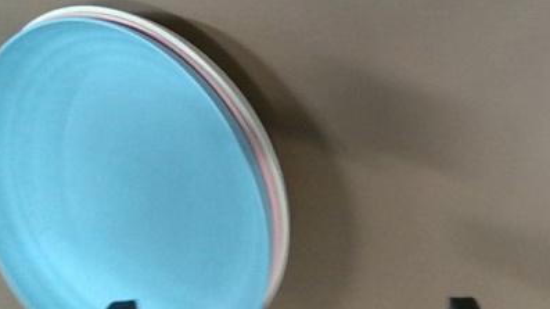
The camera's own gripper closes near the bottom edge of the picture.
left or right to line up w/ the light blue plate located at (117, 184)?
left
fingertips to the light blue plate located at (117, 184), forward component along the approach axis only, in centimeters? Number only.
16
